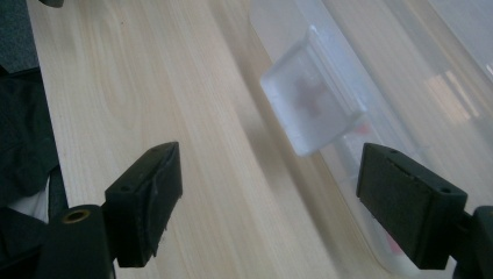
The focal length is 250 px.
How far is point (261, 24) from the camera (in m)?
0.270
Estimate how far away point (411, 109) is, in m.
0.251
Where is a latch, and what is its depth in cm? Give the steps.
Position in the image: (312, 101)
Endpoints: (282, 54), (335, 139)
Apparent size = √((335 - 282)² + (139 - 54)²) = 100 px
Physical size ≈ 7.1 cm
Distance = focal length × physical size / apparent size = 250 × 7.1 / 100 = 17.8 cm
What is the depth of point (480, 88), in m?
0.264
